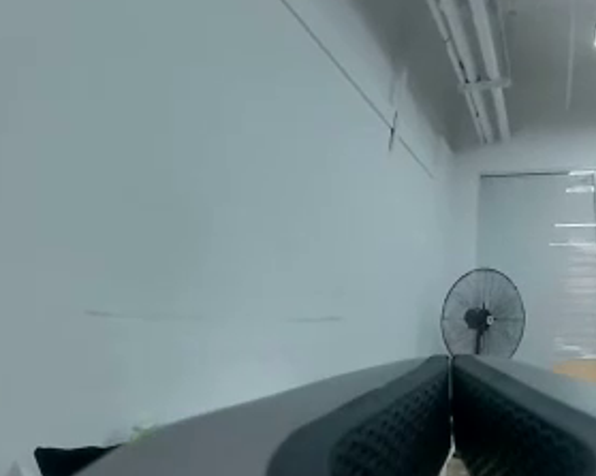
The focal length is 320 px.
Tell me the distance from the camera to the spot at x=359, y=242. Use m. Number only.
1.55
Work out how much farther the spot at x=413, y=227 lies from the camera than the spot at x=257, y=238 does. Use m. Number only.
0.94
Which is more close to camera, the spot at x=483, y=82 or the spot at x=518, y=274?
spot at x=483, y=82
Which lies at a shorter distance from the camera: the spot at x=364, y=229 or the spot at x=398, y=297?
spot at x=364, y=229
